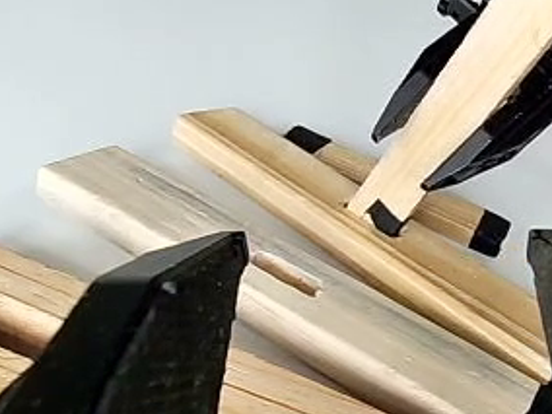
farther of the spot at (226, 302) and the spot at (409, 267): the spot at (409, 267)
sensor-to-spot at (313, 131) distance: 0.351 metres
the spot at (302, 100) camera range: 0.375 metres
the spot at (86, 170) vs the spot at (514, 407) farther: the spot at (86, 170)
the spot at (409, 267) ↔ the spot at (226, 302) distance: 0.168 metres
the spot at (88, 214) range from camera: 0.249 metres
